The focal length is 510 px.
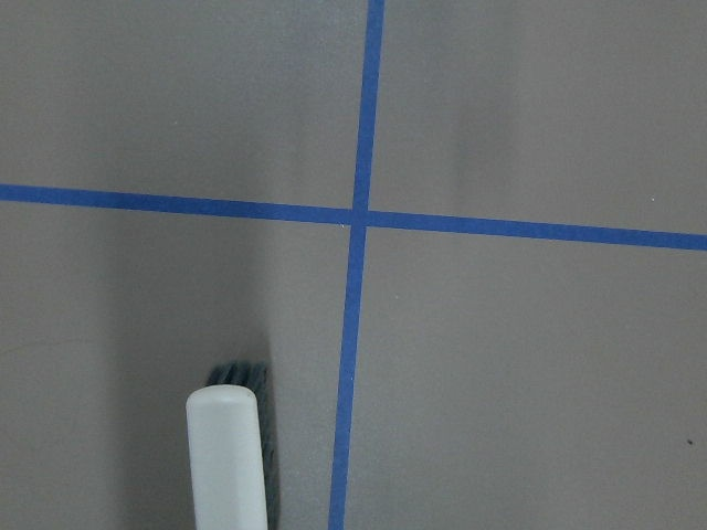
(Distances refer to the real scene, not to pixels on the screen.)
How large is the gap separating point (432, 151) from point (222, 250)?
0.146 m

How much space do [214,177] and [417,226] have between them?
0.429 feet

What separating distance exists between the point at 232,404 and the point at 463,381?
0.150 m

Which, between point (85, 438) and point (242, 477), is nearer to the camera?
point (242, 477)

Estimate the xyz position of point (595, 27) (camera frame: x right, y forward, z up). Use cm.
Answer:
(15.2, 32.2, 14.9)

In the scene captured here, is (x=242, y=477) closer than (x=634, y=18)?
Yes

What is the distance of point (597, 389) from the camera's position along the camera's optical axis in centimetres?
33.9

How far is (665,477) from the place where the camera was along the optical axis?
0.345 m

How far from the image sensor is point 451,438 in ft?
1.104

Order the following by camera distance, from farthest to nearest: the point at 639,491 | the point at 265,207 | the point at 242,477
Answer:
1. the point at 639,491
2. the point at 265,207
3. the point at 242,477

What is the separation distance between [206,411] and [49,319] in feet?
0.426

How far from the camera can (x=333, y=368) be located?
330 mm

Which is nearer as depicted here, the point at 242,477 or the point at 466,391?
the point at 242,477

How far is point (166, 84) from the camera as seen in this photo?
0.313 meters

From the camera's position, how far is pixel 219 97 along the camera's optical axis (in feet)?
1.033

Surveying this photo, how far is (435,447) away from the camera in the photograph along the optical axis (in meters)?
0.336

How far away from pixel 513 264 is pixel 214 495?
0.224 metres

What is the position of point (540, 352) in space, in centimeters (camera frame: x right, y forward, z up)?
(12.2, 33.5, -5.9)

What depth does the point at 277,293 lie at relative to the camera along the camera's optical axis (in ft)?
1.066

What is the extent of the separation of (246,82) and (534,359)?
25.5 cm

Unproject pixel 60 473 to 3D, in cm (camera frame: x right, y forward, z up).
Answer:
(-18.9, 32.6, -13.5)

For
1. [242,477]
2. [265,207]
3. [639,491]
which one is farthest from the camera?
[639,491]

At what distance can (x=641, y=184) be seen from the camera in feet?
1.085
